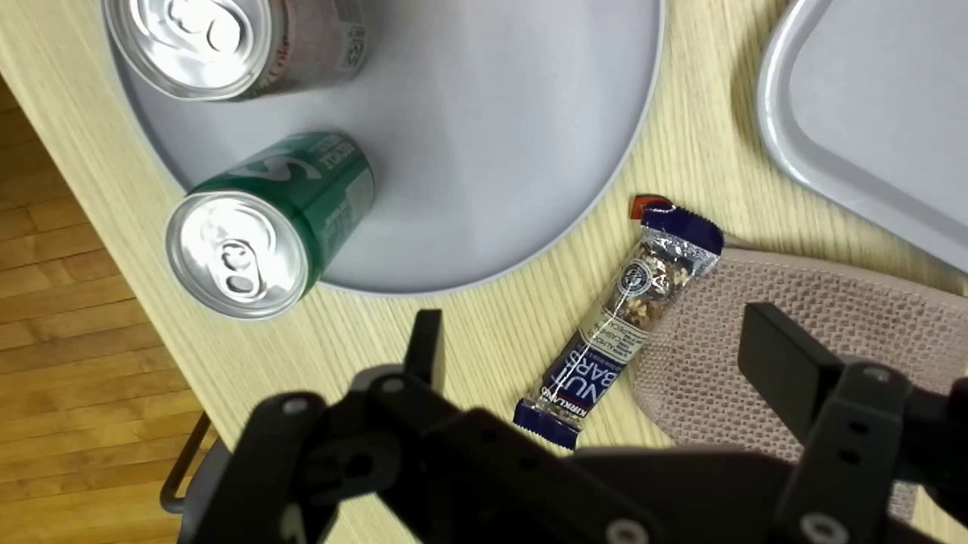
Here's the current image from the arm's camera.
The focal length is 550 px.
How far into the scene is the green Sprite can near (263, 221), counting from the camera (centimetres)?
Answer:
19.9 centimetres
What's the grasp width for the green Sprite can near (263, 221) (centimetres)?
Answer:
5.4 centimetres
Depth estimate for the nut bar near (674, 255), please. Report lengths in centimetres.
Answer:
28.8 centimetres
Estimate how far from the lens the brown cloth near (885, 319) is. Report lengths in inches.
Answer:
11.0 inches
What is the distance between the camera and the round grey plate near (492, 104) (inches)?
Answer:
11.0 inches
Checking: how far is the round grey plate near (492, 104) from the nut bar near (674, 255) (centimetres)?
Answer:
12.2 centimetres
